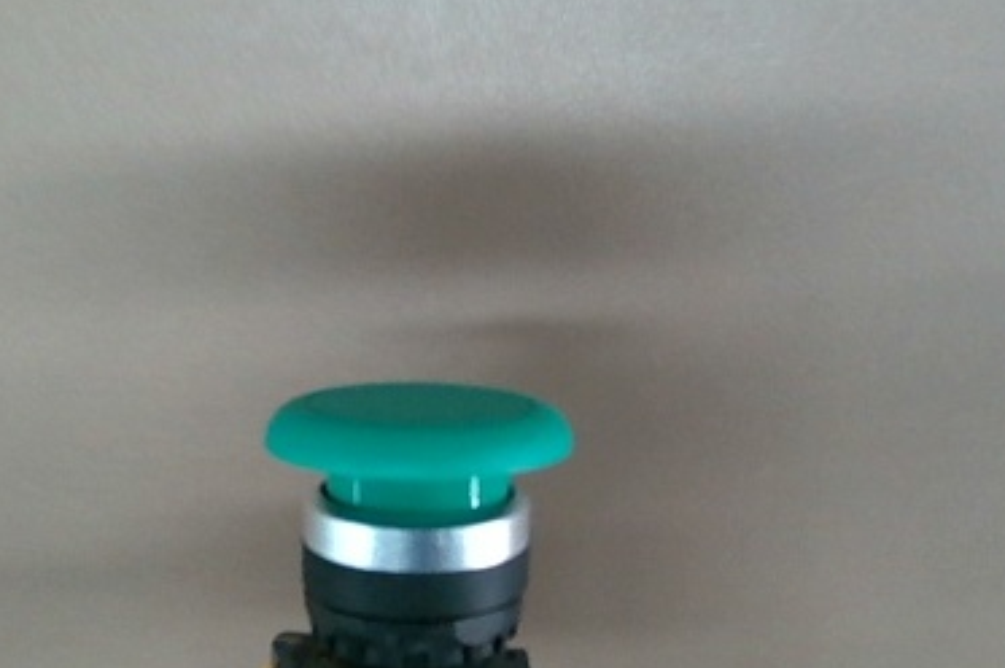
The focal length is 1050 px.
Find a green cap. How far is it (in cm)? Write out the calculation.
Position in the image: (410, 451)
Edges: (273, 453), (567, 453)
Apparent size = 567 − 273 = 294 px
Actual size ≈ 3.9 cm
Depth = focal length × actual size ÷ apparent size = 1050 × 3.9 ÷ 294 = 13.9 cm
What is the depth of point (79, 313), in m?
0.243
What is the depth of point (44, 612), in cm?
26.6
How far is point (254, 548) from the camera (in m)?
0.259
